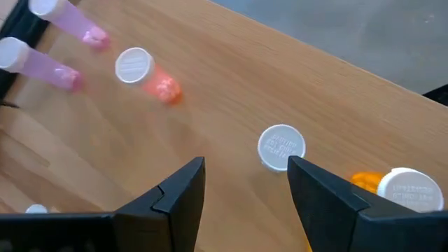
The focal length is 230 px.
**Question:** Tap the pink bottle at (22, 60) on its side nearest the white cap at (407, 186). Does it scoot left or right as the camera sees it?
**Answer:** left

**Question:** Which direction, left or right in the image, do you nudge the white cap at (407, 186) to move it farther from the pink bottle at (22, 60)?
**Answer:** right

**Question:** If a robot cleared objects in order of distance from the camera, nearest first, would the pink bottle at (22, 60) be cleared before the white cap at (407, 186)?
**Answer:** no

